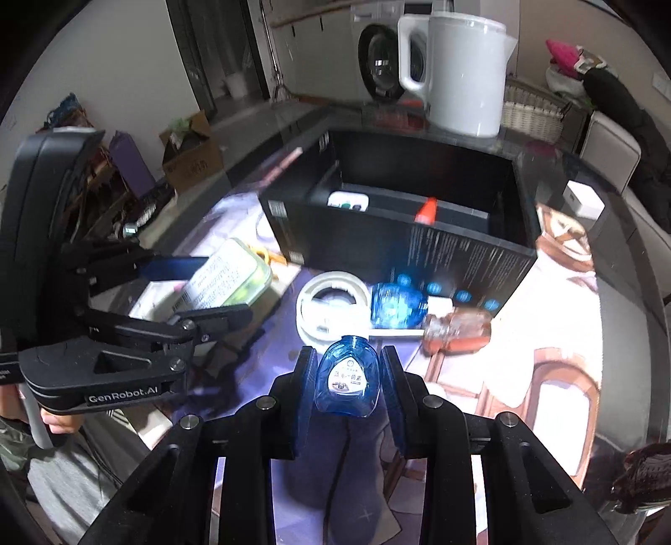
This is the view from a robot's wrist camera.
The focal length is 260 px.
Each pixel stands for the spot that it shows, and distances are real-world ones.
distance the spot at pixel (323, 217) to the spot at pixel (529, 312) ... 6.7 inches
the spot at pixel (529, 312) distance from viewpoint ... 6.5 inches
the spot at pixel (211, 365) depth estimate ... 6.7 inches
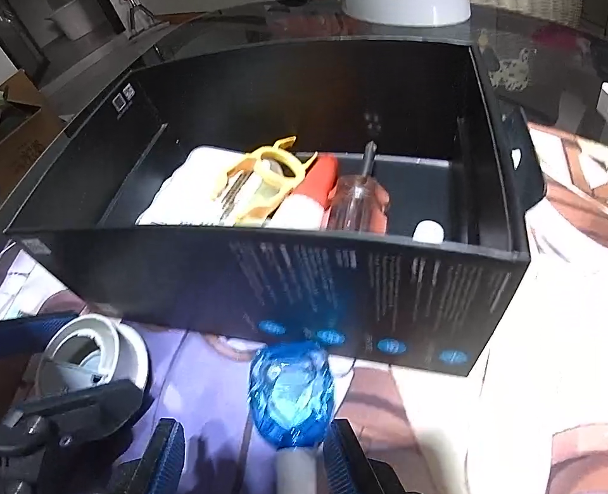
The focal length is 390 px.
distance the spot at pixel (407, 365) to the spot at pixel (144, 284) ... 3.9 inches
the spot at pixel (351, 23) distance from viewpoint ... 14.3 inches
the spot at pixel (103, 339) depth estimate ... 5.7 inches
